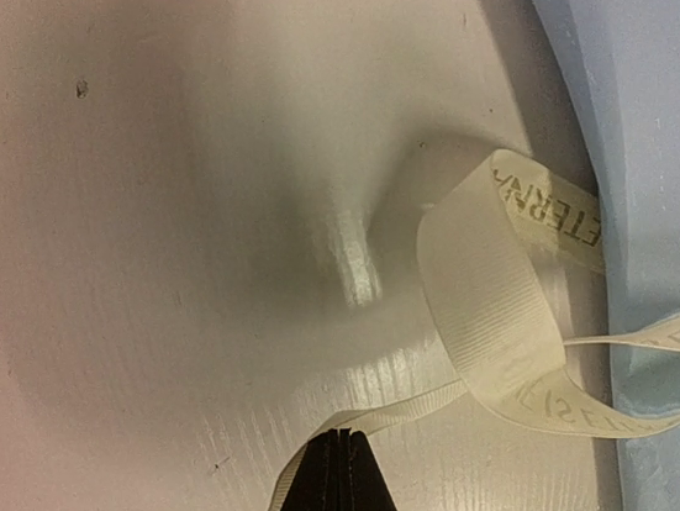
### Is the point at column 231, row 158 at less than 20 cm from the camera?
yes

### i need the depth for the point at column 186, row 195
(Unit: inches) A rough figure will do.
About 4 in.

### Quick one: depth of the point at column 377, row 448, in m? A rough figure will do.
0.13 m.

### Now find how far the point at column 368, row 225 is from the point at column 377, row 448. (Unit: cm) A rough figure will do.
About 7 cm apart.

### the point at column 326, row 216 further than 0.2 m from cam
no

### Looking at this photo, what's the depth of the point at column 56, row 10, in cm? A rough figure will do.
8 cm, roughly.

